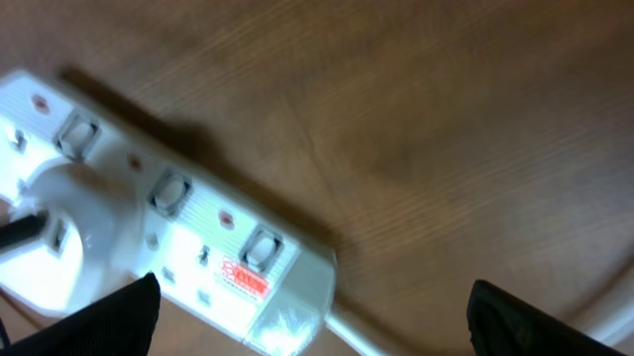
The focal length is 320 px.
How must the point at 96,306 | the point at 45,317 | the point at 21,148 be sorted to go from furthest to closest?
the point at 45,317 > the point at 21,148 > the point at 96,306

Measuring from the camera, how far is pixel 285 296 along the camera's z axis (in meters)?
0.165

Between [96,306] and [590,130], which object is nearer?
[96,306]

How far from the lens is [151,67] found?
16.8cm

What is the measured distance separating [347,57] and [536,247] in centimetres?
14.1

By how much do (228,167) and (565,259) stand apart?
18.8cm

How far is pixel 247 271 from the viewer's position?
0.163 meters

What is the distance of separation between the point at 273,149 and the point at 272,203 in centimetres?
3.0

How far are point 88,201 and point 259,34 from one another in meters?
0.107

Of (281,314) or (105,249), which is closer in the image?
(105,249)

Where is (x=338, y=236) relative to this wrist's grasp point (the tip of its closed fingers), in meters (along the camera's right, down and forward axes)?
(0.014, -0.001, 0.085)

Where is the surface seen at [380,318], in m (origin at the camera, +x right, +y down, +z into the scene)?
(0.040, 0.084, 0.190)

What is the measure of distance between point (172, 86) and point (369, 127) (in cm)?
10.5

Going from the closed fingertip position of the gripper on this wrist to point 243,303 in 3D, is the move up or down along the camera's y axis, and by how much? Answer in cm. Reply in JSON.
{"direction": "down", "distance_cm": 3.1}

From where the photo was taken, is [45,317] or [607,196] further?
[45,317]

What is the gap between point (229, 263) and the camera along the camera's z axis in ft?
0.535

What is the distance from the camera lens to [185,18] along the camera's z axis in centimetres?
16.0

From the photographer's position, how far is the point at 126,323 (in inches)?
3.07

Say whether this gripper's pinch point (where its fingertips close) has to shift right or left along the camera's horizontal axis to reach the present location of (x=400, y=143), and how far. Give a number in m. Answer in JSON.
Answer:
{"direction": "right", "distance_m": 0.045}

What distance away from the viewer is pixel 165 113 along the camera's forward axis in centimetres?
17.3

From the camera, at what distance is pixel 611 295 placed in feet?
0.565

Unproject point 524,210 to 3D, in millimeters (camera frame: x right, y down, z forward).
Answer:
(110, 17, 166)

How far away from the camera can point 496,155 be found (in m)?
0.161

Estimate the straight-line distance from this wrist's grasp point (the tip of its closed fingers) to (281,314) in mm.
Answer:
83

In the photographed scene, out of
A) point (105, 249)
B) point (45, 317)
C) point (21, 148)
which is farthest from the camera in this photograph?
point (45, 317)

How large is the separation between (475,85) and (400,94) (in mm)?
36

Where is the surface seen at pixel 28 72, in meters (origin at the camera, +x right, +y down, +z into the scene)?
(-0.142, -0.052, 0.158)
